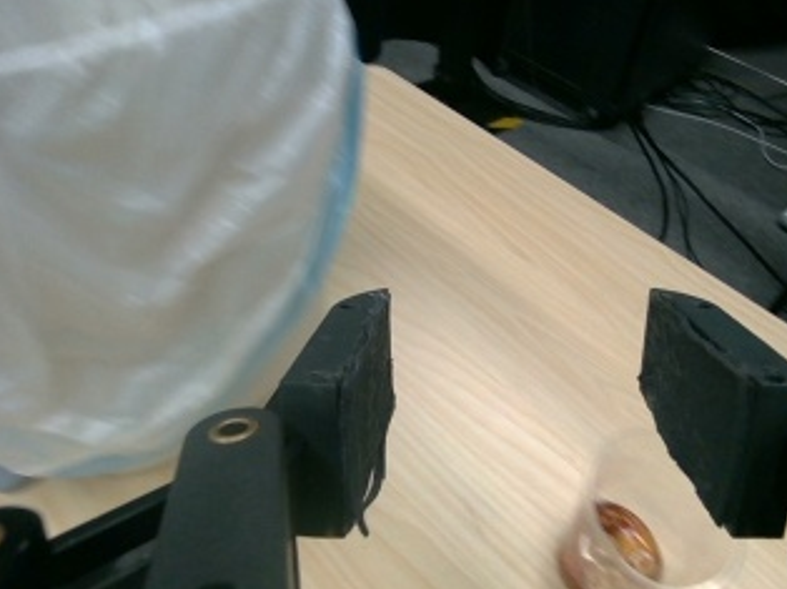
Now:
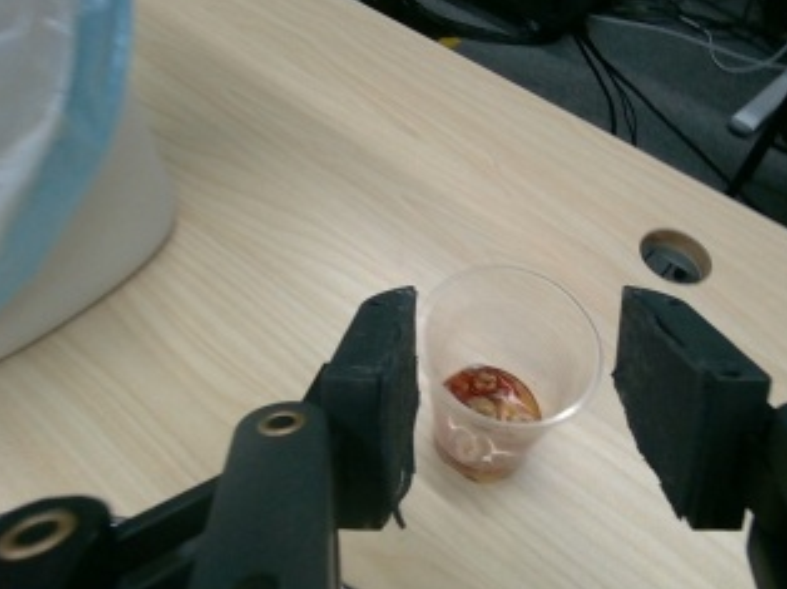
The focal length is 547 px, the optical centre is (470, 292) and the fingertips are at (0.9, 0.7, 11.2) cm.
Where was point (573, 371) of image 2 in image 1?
[708, 540]
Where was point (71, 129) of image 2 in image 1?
[303, 287]
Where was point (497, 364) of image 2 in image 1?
[618, 501]
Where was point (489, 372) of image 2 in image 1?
[611, 507]
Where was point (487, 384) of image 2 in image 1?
[609, 520]
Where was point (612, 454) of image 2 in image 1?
out of view
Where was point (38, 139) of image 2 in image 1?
[283, 296]
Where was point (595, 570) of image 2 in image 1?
out of view
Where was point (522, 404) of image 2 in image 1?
[641, 540]
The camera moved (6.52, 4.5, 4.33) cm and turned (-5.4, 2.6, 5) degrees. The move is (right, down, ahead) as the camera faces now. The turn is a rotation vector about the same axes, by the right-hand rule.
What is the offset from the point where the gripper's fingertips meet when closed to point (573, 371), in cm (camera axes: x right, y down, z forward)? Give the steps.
Same point in image 1: (708, 540)
Lens distortion: small
With the camera's turn undone = (708, 540) rotated by (5.4, -2.6, -5) degrees = (689, 457)
Parallax in x = 689 - 573 = 116 px
Pixels from centre = 689 - 470 = 219 px
Depth = (focal length × move right - pixels from centre × move ahead) / parallax = (547 × 6.52 - 219 × 4.33) / 116 = (3566.44 - 948.27) / 116 = 2618.17 / 116 = 22.6 cm
Right of the camera = (x - centre x) × depth / focal length = (573 - 470) × 22.6 / 547 = 4.3 cm
Down from the camera = (y - centre y) × depth / focal length = (371 - 292) × 22.6 / 547 = 3.3 cm
Offset = (right, down, depth) - fingertips = (4.3, 3.3, 22.6) - (0.9, 0.7, 11.2) = (3.4, 2.6, 11.4) cm
Is that point where the fingertips would close? no
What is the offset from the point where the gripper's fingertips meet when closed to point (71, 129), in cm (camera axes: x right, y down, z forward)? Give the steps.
Same point in image 1: (303, 287)
Lens distortion: small
With the camera's turn undone = (303, 287) rotated by (5.4, -2.6, -5) degrees = (273, 251)
Parallax in x = 273 - 71 = 202 px
Pixels from centre = 273 - 470 = -197 px
Depth = (focal length × move right - pixels from centre × move ahead) / parallax = (547 × 6.52 - (-197) × 4.33) / 202 = (3566.44 - (-853.01)) / 202 = 4419.45 / 202 = 21.9 cm
Right of the camera ≈ -16.2 cm
Down from the camera ≈ -6.6 cm
Offset = (right, down, depth) - fingertips = (-16.2, -6.6, 21.9) - (0.9, 0.7, 11.2) = (-17.1, -7.3, 10.7) cm
Is that point where the fingertips would close? no
